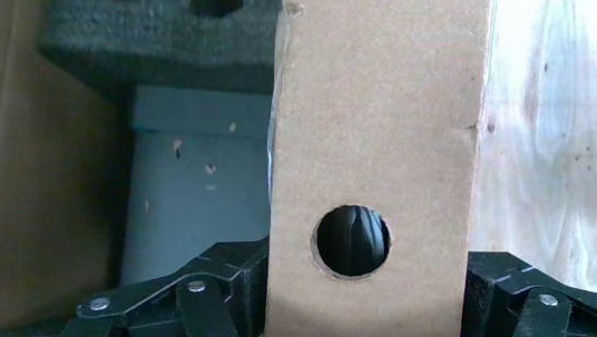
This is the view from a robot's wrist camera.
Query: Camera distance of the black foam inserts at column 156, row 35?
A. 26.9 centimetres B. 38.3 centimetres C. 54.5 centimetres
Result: B
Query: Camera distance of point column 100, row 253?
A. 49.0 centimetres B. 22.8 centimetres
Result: A
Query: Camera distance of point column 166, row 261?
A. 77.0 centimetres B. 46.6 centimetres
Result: B
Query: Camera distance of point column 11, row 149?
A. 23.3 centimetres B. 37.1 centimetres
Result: B
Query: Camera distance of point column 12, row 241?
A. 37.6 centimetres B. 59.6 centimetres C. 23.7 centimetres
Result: A
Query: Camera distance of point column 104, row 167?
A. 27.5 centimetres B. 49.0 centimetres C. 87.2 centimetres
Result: B
